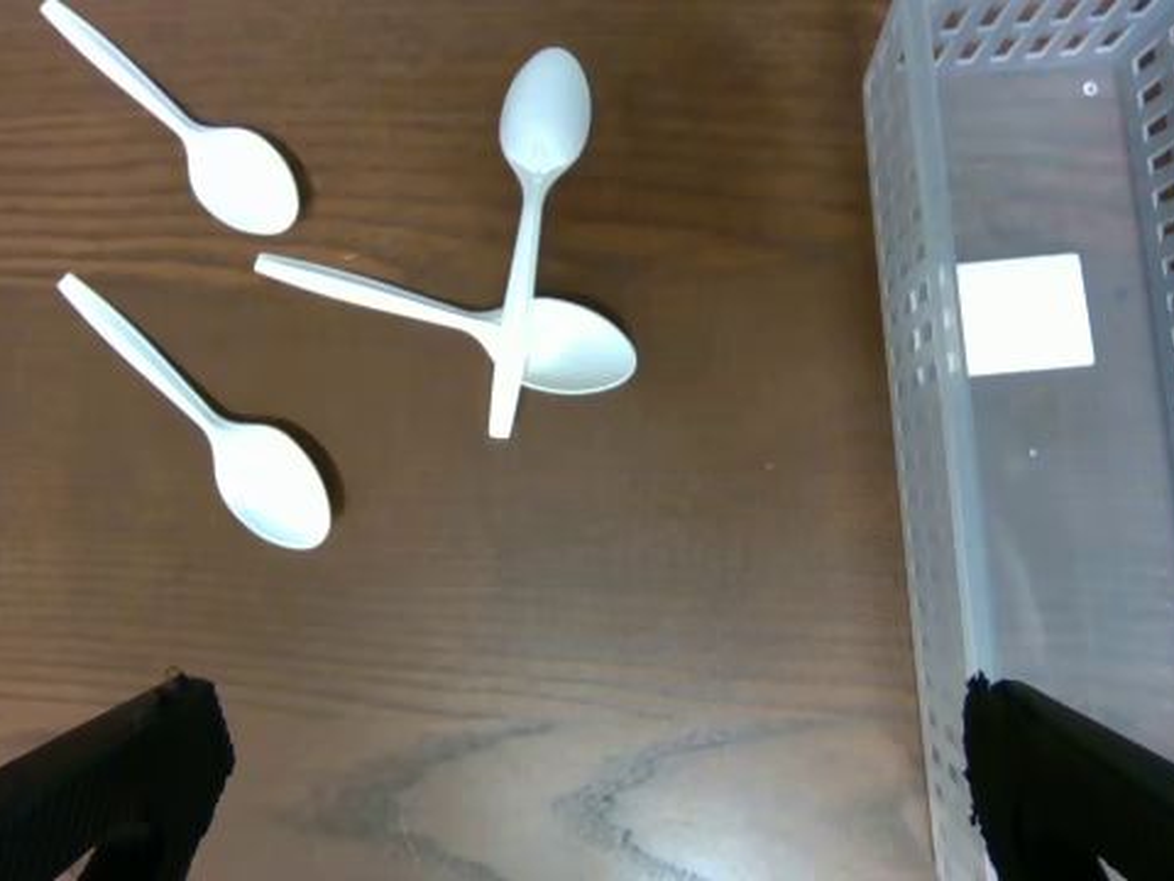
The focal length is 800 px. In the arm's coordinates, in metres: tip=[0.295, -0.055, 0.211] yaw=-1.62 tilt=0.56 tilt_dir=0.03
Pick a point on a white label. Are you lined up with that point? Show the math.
White label: pixel (1023, 294)
Where the gripper would land: (609, 584)
Gap right in the image ≈ 0.162 m
Gap up in the image ≈ 0.116 m
Image right, in the arm's axes = (cos(yaw), sin(yaw)) = (cos(-1.62), sin(-1.62)) = (-0.049, -0.999)
Image up, in the arm's axes = (-sin(yaw), cos(yaw)) = (0.999, -0.049)
Move = gap right × image right + gap up × image up = 0.162 × (-0.049, -0.999) + 0.116 × (0.999, -0.049) = (0.108, -0.168) m
Goal = tip + move = (0.295, -0.055) + (0.108, -0.168) = (0.403, -0.223) m
Length of the move = √(0.108² + (-0.168)²) = 0.200 m
Lined up (within 0.02 m)? 0.200 ≥ 0.02, so no
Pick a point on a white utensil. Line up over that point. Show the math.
White utensil: pixel (267, 475)
Where the gripper would land: (609, 584)
Gap right in the image ≈ -0.138 m
Gap up in the image ≈ 0.041 m
Image right, in the arm's axes = (cos(yaw), sin(yaw)) = (cos(-1.62), sin(-1.62)) = (-0.049, -0.999)
Image up, in the arm's axes = (-sin(yaw), cos(yaw)) = (0.999, -0.049)
Move = gap right × image right + gap up × image up = -0.138 × (-0.049, -0.999) + 0.041 × (0.999, -0.049) = (0.048, 0.136) m
Goal = tip + move = (0.295, -0.055) + (0.048, 0.136) = (0.343, 0.081) m
Length of the move = √(0.048² + 0.136²) = 0.144 m
Lined up to begin with (within 0.02 m)? 0.144 ≥ 0.02, so no
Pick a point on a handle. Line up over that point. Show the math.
Handle: pixel (121, 334)
Where the gripper would land: (609, 584)
Gap right in the image ≈ -0.210 m
Gap up in the image ≈ 0.102 m
Image right, in the arm's axes = (cos(yaw), sin(yaw)) = (cos(-1.62), sin(-1.62)) = (-0.049, -0.999)
Image up, in the arm's axes = (-sin(yaw), cos(yaw)) = (0.999, -0.049)
Move = gap right × image right + gap up × image up = -0.210 × (-0.049, -0.999) + 0.102 × (0.999, -0.049) = (0.112, 0.205) m
Goal = tip + move = (0.295, -0.055) + (0.112, 0.205) = (0.407, 0.150) m
Length of the move = √(0.112² + 0.205²) = 0.234 m
Lined up to begin with (within 0.02 m)? 0.234 ≥ 0.02, so no
